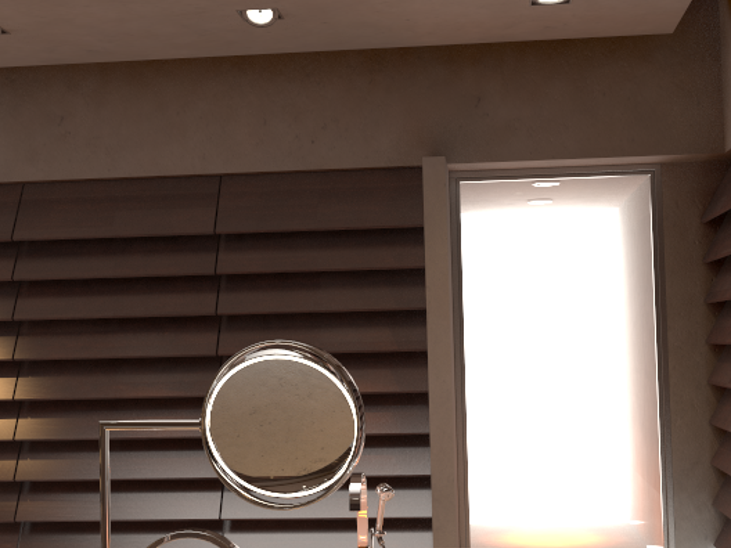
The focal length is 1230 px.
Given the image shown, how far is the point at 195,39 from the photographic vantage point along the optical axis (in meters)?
5.27

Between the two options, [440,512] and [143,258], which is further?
[143,258]

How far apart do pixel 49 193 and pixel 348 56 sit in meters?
1.59

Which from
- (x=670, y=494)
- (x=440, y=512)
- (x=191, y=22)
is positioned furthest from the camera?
(x=670, y=494)

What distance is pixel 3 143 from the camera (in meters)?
5.93

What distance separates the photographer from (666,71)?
5615mm

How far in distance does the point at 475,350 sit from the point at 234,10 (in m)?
2.07

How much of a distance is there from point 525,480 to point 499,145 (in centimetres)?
160

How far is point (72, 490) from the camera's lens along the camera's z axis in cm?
580

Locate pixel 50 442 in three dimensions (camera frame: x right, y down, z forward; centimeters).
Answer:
(-150, 80, 585)

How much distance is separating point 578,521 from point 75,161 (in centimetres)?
295

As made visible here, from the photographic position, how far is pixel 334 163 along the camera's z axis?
18.9ft

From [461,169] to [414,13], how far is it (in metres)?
1.14

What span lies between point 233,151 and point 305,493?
15.0ft

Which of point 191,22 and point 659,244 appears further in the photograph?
point 659,244

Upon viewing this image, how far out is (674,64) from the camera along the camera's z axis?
5614mm

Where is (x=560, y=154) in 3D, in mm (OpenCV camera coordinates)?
(894, -551, 5649)

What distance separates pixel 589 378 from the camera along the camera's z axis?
5.86 metres

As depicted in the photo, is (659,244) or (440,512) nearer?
(440,512)

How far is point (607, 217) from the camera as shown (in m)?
5.89

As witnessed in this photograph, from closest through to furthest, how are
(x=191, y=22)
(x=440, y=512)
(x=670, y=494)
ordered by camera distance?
(x=191, y=22) < (x=440, y=512) < (x=670, y=494)

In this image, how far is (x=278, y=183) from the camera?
5.83 m

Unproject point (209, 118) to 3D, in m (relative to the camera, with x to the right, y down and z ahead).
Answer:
(-0.74, -0.74, 5.83)
